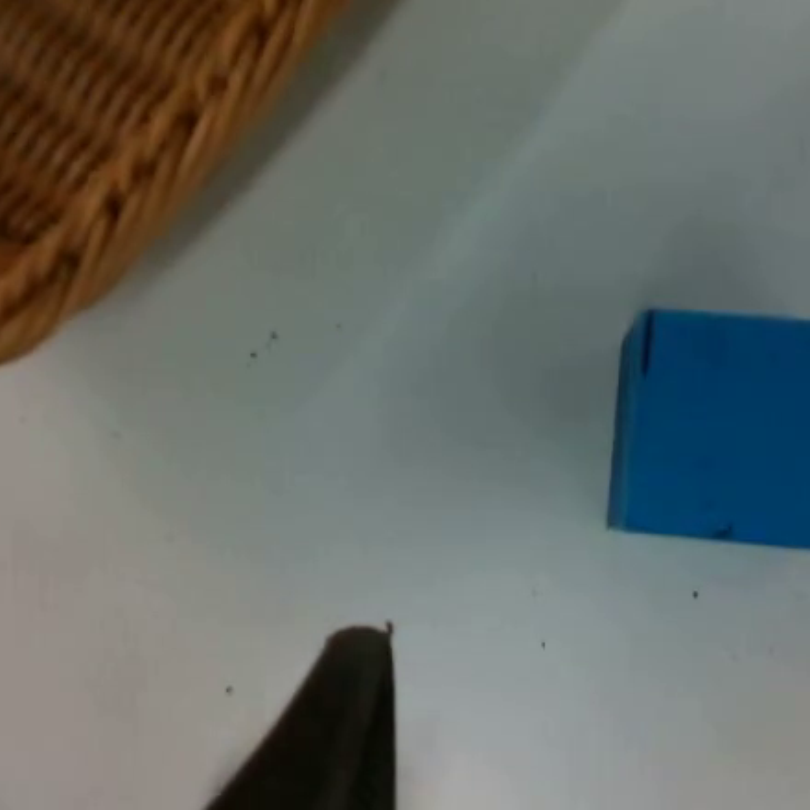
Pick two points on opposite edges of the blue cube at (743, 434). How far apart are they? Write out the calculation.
True size ≈ 4.8 cm
Edges: (736, 539), (753, 317)
Size in pixels = √((753 - 736)² + (539 - 317)²) = 223 px
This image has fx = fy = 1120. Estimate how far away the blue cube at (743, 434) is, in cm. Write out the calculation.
Depth = focal length · true size / size in pixels = 1120 · 4.8 / 223 = 24.1 cm
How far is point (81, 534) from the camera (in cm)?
29.4
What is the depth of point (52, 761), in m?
0.288
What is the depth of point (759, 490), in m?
0.237
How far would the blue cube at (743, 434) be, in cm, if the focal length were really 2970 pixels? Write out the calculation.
Depth = focal length · true size / size in pixels = 2970 · 4.8 / 223 = 63.9 cm
